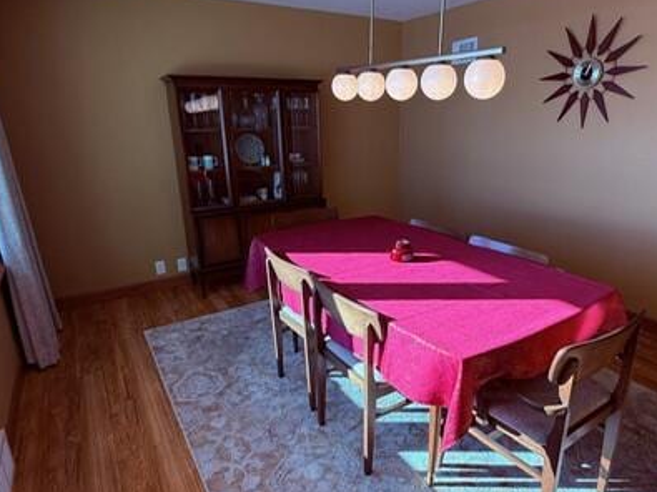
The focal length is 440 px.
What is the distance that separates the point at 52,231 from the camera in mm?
3430

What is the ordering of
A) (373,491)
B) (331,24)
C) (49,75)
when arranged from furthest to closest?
(331,24), (49,75), (373,491)

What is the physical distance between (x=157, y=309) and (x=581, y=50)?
12.1 feet

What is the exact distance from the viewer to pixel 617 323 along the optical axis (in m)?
1.73

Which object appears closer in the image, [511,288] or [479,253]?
[511,288]

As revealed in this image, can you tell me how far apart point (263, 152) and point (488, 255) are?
2.38 m

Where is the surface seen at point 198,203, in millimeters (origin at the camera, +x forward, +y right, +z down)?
(3672, -1047, -348)

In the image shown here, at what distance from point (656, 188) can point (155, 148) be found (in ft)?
12.0

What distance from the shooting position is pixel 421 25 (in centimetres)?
436

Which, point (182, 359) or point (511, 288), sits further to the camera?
point (182, 359)

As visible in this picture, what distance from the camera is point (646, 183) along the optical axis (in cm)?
275

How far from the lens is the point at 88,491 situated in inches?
73.6

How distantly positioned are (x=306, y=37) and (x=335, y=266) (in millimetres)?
2815

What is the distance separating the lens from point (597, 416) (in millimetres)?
1511

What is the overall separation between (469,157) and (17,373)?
3.76m

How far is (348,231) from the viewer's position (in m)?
2.78

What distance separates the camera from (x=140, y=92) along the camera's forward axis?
350 cm

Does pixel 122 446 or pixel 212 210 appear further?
pixel 212 210

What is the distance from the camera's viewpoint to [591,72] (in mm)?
2941

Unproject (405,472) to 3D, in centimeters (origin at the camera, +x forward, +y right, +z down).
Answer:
(186, 34, 98)

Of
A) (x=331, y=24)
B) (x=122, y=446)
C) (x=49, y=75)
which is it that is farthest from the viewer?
(x=331, y=24)

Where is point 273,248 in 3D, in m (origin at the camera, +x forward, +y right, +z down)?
(2.53, -0.30, 0.01)

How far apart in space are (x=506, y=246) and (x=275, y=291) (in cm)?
130
